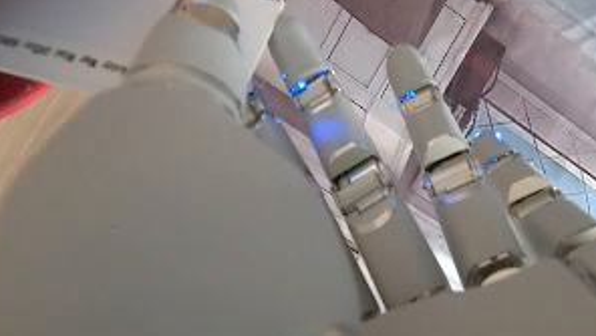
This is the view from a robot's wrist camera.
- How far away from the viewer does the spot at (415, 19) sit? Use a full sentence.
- The spot at (415, 19) is at a depth of 480mm.
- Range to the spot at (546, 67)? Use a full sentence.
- The spot at (546, 67) lies at roughly 483mm from the camera.
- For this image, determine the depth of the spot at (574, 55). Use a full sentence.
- Measured from the camera, the spot at (574, 55) is 482mm away.
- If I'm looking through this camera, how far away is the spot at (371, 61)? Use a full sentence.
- The camera is separated from the spot at (371, 61) by 486mm.
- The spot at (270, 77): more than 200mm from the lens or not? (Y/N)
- Y.
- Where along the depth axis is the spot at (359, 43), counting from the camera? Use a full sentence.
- The depth of the spot at (359, 43) is 484mm.
